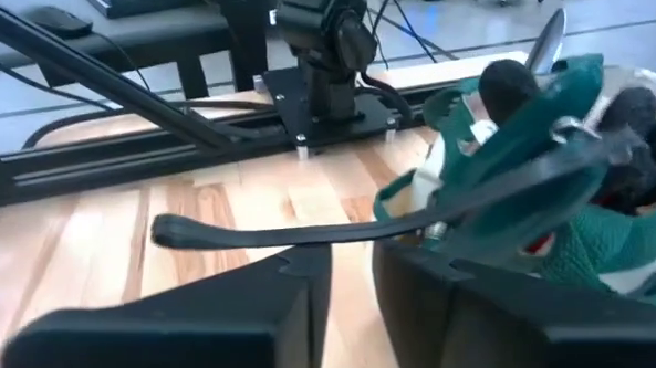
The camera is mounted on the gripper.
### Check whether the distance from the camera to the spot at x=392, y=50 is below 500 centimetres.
yes

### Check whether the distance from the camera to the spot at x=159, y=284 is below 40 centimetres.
yes

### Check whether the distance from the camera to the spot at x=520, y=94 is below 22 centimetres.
yes

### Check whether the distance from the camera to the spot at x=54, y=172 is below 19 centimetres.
no

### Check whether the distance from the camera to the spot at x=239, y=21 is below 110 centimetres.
yes

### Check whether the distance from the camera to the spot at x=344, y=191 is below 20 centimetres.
no

